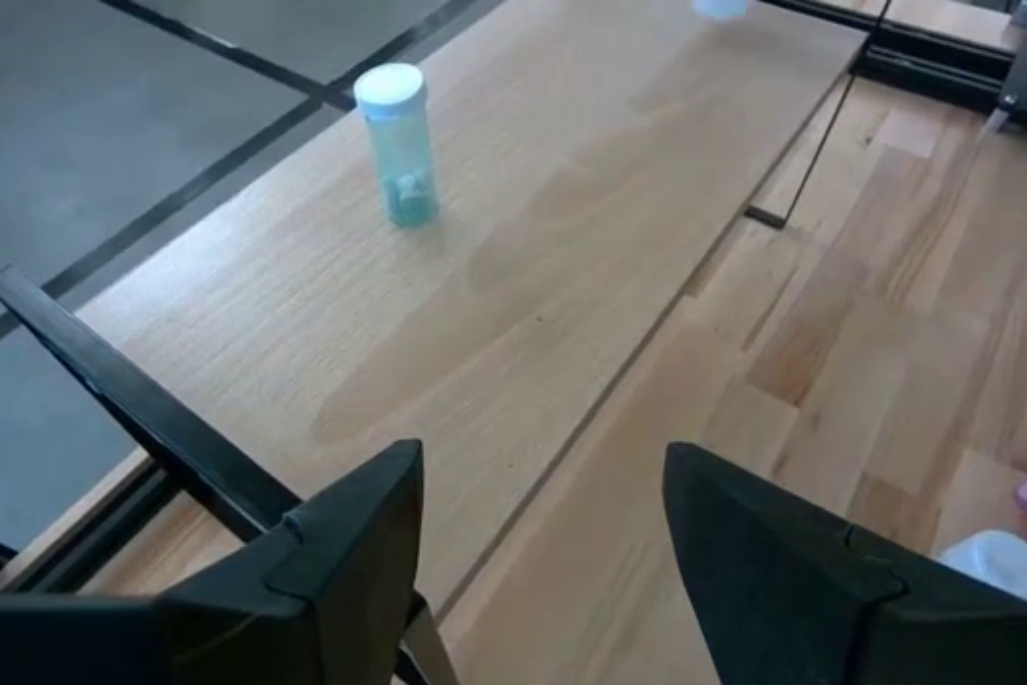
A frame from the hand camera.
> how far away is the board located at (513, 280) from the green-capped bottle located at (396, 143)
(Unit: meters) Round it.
Somewhere around 0.07 m.
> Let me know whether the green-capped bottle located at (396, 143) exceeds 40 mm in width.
no
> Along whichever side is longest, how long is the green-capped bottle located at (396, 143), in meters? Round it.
Somewhere around 0.07 m.
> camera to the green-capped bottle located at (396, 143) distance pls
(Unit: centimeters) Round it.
Close to 25 cm.
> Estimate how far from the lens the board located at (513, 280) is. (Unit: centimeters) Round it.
Roughly 26 cm.
